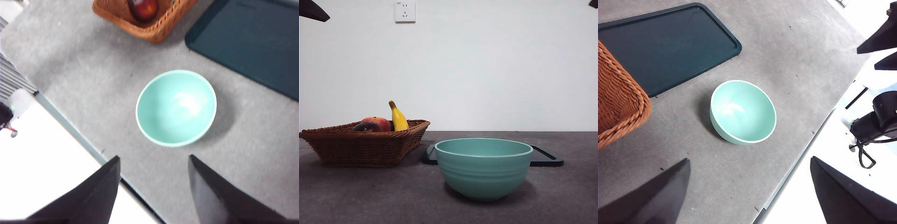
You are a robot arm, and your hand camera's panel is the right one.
**Question:** Would you say the teal bowl near <743, 112> is less than 130 mm from the gripper's fingertips?
(A) No
(B) Yes
**Answer:** A

